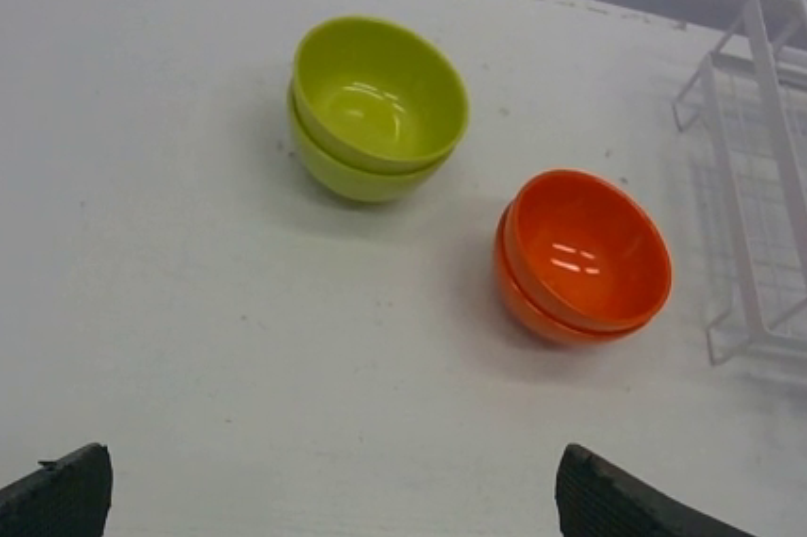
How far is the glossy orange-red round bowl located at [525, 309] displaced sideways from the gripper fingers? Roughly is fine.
right: 105 millimeters
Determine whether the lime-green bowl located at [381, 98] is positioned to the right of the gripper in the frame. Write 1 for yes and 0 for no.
1
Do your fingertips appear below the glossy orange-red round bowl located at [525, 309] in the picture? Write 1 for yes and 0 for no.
1
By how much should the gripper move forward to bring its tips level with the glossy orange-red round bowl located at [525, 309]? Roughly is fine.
244 millimeters
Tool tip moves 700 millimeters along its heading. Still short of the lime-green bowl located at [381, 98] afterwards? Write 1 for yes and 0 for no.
0
